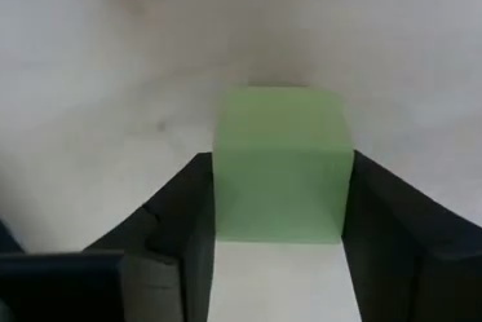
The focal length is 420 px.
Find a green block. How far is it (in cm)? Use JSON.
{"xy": [283, 149], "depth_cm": 9.2}
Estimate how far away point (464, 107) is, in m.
0.119
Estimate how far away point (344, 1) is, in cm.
10.9
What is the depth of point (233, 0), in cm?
11.0
